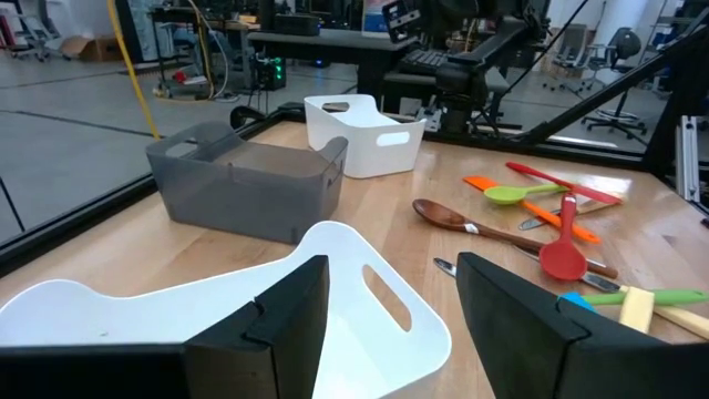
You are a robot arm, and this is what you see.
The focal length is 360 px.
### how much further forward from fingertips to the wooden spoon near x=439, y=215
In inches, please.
About 11.9 inches, forward only.

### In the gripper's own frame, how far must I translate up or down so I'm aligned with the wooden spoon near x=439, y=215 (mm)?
Move the gripper 105 millimetres down.

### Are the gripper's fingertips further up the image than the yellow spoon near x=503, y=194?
Nope.

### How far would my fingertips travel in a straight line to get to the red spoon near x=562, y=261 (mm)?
About 310 millimetres straight-line.

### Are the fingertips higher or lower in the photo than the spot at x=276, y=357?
The fingertips are higher in the photo.

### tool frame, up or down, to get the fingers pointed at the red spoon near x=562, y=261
In the gripper's frame, pointing straight at the red spoon near x=562, y=261 requires the gripper to move down.

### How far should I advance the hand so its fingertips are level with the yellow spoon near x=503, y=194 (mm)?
361 millimetres from the fingertips.

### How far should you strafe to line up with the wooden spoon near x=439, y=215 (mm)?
86 millimetres to the right.

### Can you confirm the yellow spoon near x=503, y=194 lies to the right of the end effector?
yep

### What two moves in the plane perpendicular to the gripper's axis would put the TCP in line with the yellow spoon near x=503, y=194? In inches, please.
You'd move 7.3 inches to the right and 3.9 inches down.

